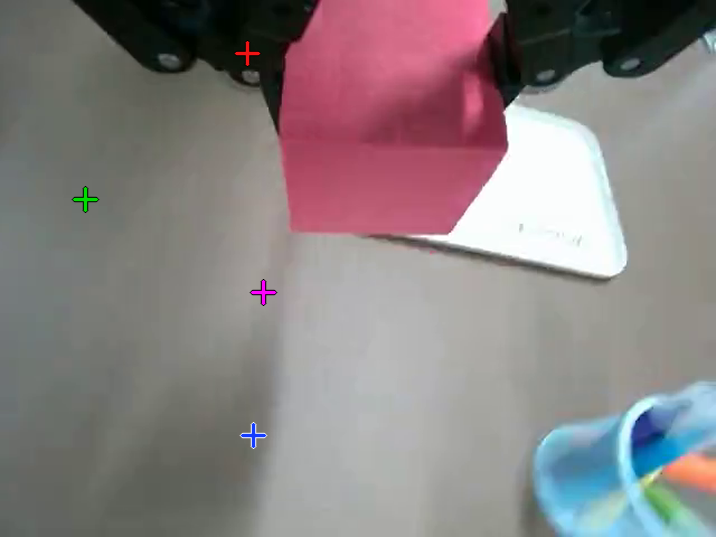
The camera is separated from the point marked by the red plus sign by 9.5 centimetres.
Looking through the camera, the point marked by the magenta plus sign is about 34.6 centimetres away.
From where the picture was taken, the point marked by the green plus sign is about 35.2 centimetres away.
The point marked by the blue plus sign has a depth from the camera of 29.4 centimetres.
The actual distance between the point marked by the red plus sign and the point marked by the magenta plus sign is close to 26.5 centimetres.
